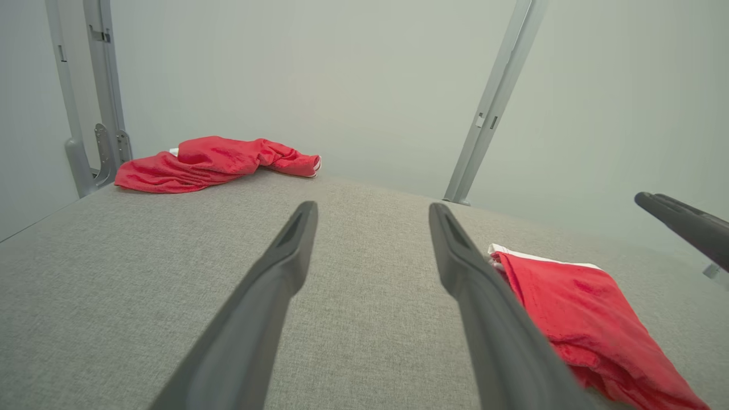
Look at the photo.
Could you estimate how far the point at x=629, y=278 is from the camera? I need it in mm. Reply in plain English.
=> The z-distance from the camera to the point at x=629, y=278 is 401 millimetres.
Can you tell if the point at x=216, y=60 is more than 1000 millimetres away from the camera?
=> no
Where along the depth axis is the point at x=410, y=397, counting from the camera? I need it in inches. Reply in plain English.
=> The range from the camera to the point at x=410, y=397 is 7.9 inches.
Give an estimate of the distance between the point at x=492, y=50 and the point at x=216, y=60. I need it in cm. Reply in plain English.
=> The distance of the point at x=492, y=50 from the point at x=216, y=60 is about 68.7 centimetres.
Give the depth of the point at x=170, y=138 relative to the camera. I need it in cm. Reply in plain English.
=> The camera is separated from the point at x=170, y=138 by 79.8 centimetres.
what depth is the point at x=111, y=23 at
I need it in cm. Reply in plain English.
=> The point at x=111, y=23 lies at roughly 66.5 centimetres from the camera.
